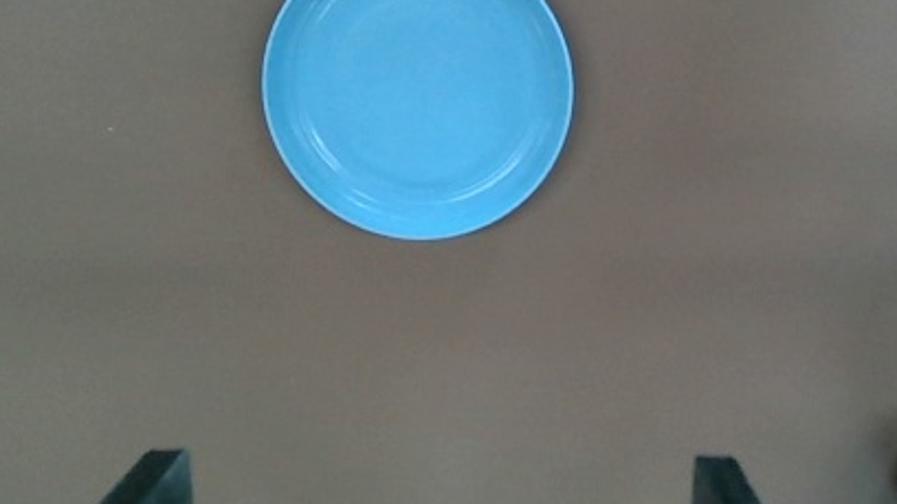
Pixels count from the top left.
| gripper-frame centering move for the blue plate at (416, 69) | left: 4.5 cm, up: 7.7 cm |
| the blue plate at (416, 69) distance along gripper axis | 41.3 cm |
